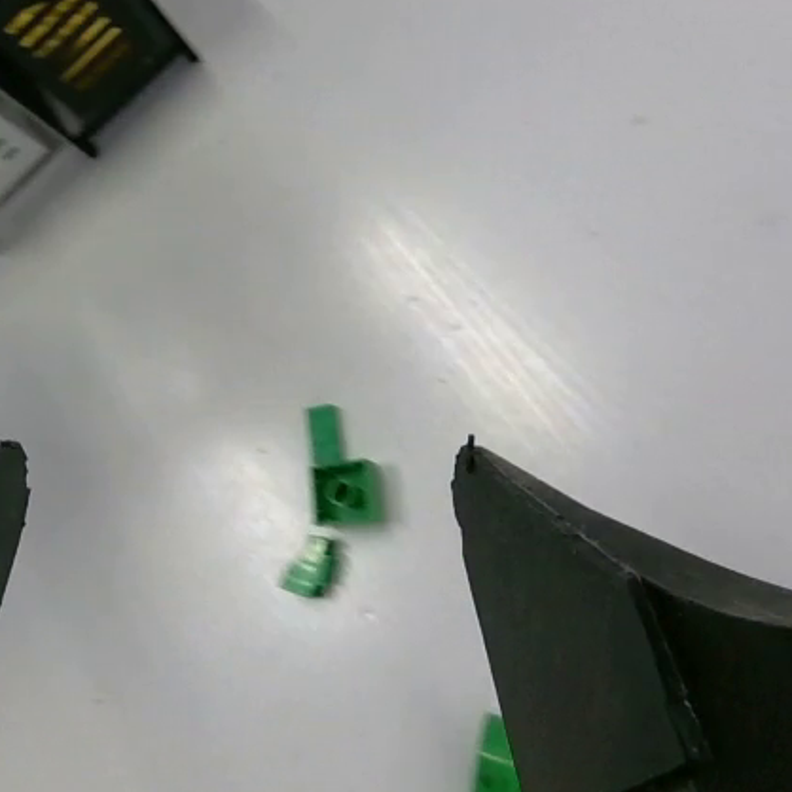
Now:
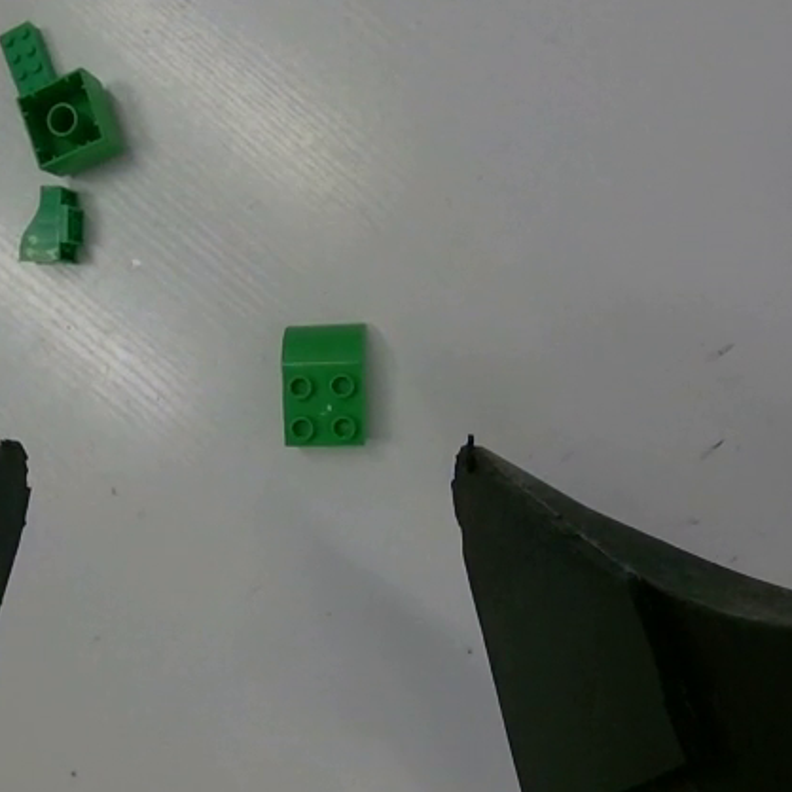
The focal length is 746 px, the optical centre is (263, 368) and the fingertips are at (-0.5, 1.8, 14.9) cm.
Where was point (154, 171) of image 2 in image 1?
[404, 542]
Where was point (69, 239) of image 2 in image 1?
[321, 582]
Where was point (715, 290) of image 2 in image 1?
out of view
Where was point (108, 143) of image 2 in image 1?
[372, 513]
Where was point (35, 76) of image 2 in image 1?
[328, 446]
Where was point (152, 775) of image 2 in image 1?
out of view
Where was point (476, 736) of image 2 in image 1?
out of view
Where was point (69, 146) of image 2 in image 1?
[340, 511]
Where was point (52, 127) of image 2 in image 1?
[330, 496]
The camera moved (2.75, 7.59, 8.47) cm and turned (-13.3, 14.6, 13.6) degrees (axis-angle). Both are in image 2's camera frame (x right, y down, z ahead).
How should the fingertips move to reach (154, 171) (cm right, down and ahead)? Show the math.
Match in image 1: (404, 542)
Lens distortion: small
Without the rotation = (404, 542) rotated by (13.3, -14.6, -13.6) degrees = (227, 351)
Disparity in y = 351 − 171 = 180 px
Pixels from centre = 351 − 368 = -17 px
Depth = (focal length × move down − pixels from centre × move ahead) ÷ disparity = (746 × 7.59 − (-17) × 8.47) ÷ 180 = (5662.14 − (-143.99)) ÷ 180 = 5806.13 ÷ 180 = 32.3 cm
Right of the camera = (x − centre x) × depth ÷ focal length = (154 − 263) × 32.3 ÷ 746 = -4.7 cm
Down from the camera = (y − centre y) × depth ÷ focal length = (171 − 368) × 32.3 ÷ 746 = -8.5 cm
Offset = (right, down, depth) − fingertips = (-4.7, -8.5, 32.3) − (-0.5, 1.8, 14.9) = (-4.2, -10.3, 17.4) cm
Would the fingertips close on that exact spot? no
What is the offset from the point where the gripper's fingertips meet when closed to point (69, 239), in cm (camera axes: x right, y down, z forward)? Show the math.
Match in image 1: (321, 582)
Lens distortion: small
Without the rotation = (321, 582) rotated by (13.3, -14.6, -13.6) degrees = (159, 408)
Disparity in y = 408 − 239 = 169 px
Pixels from centre = 408 − 368 = 40 px
Depth = (focal length × move down − pixels from centre × move ahead) ÷ disparity = (746 × 7.59 − 40 × 8.47) ÷ 169 = (5662.14 − 338.8) ÷ 169 = 5323.34 ÷ 169 = 31.5 cm
Right of the camera = (x − centre x) × depth ÷ focal length = (69 − 263) × 31.5 ÷ 746 = -8.2 cm
Down from the camera = (y − centre y) × depth ÷ focal length = (239 − 368) × 31.5 ÷ 746 = -5.4 cm
Offset = (right, down, depth) − fingertips = (-8.2, -5.4, 31.5) − (-0.5, 1.8, 14.9) = (-7.7, -7.2, 16.6) cm
Would the fingertips close on that exact spot? no
